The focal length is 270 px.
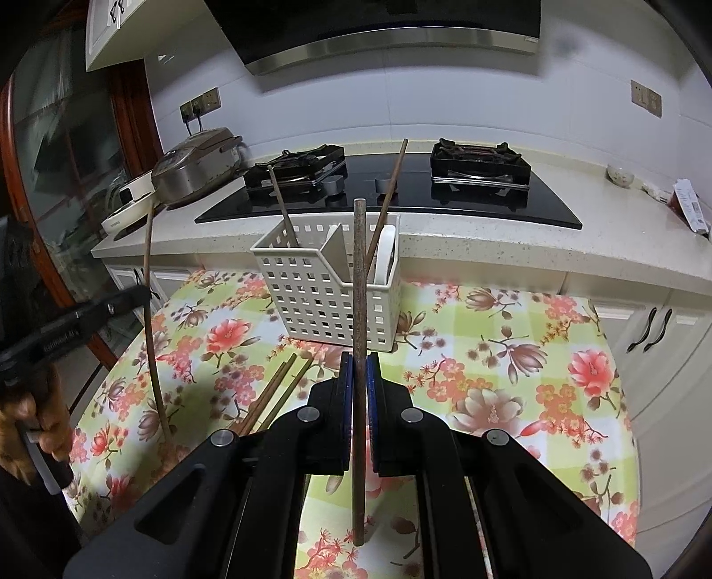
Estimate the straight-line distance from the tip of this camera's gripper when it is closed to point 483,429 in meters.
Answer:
0.19

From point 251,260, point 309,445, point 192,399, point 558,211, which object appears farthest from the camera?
point 251,260

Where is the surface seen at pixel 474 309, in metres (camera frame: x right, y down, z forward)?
(0.167, 0.021, 0.367)

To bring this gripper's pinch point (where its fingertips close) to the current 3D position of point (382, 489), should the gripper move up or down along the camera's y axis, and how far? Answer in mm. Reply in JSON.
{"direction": "down", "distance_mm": 142}

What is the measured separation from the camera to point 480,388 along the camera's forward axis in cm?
27.2

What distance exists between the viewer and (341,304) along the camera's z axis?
0.968 feet

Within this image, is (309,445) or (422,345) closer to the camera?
(309,445)

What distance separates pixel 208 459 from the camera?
0.06 metres

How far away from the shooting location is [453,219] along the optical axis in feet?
1.25

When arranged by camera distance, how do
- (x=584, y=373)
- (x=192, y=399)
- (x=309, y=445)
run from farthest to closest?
(x=192, y=399) → (x=584, y=373) → (x=309, y=445)

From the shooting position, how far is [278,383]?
1.022 ft

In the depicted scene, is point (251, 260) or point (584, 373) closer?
point (584, 373)

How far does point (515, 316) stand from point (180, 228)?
726 mm

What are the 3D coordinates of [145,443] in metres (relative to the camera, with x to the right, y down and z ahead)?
(-0.284, 0.199, 0.243)

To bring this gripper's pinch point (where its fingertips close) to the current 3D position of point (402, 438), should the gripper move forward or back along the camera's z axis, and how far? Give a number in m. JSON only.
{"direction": "back", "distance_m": 0.053}

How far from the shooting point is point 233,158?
835 millimetres

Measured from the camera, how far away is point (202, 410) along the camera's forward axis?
0.943 feet

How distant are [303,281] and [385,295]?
87 millimetres

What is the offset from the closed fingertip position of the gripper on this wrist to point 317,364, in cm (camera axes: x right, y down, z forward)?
(-5.2, 5.1, 20.2)

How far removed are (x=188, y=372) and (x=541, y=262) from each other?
21.00 inches

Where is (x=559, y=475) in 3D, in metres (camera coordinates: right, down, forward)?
(0.198, 0.178, 0.169)

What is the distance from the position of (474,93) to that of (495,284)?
66.2 cm

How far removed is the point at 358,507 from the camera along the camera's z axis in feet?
0.32

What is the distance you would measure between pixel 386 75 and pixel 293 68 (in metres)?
0.33

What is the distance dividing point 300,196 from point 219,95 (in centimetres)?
80.2

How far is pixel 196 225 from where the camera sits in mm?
549

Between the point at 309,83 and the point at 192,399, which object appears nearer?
the point at 192,399
